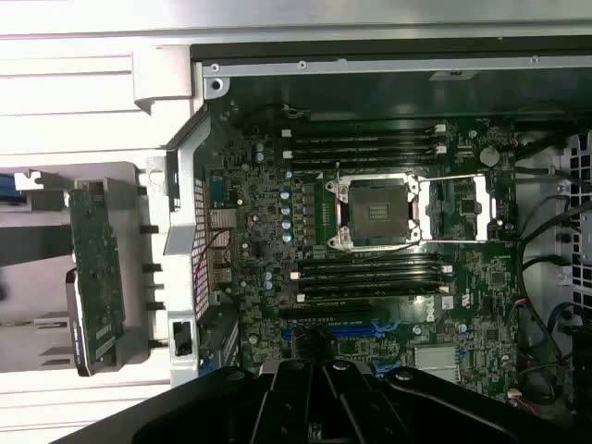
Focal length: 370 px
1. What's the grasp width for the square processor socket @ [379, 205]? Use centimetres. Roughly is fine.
My estimate is 6 cm.
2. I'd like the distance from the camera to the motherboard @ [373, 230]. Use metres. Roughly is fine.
Roughly 0.36 m from the viewpoint.
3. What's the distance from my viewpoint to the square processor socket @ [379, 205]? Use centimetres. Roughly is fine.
It's roughly 36 cm from the lens.
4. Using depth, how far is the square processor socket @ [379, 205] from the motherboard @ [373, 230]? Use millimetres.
25 mm
